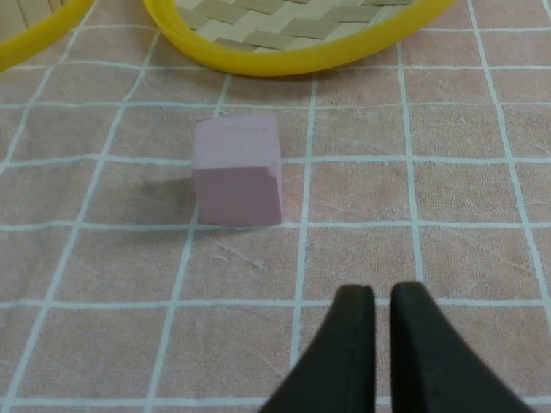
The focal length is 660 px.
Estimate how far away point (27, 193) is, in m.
0.30
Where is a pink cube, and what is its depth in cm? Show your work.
Location: (237, 147)
Endpoints: (235, 117), (239, 226)
Size in pixels = √((239 − 235)² + (226 − 117)²) = 109 px
Physical size ≈ 4.7 cm
Depth = focal length × physical size / size in pixels = 660 × 4.7 / 109 = 28.5 cm
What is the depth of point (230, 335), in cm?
24.7
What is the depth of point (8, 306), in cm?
25.7
